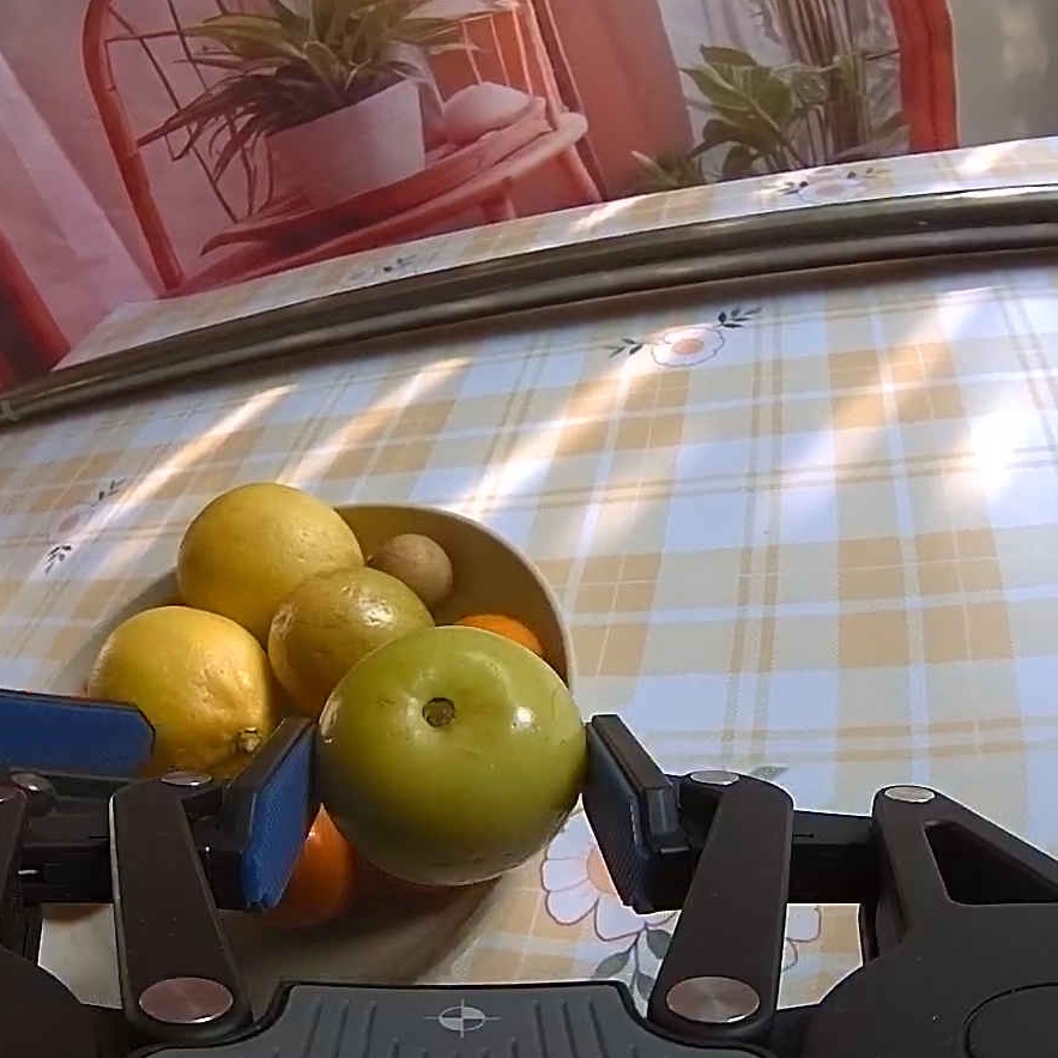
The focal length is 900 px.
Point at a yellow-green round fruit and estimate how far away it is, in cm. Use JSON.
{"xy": [336, 618], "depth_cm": 23.8}
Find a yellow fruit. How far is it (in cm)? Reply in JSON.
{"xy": [255, 542], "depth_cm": 27.0}
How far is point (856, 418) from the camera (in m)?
0.289
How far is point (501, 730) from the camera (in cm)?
12.8
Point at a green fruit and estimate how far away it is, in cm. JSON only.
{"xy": [448, 769], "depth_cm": 12.6}
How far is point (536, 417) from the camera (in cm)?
36.0
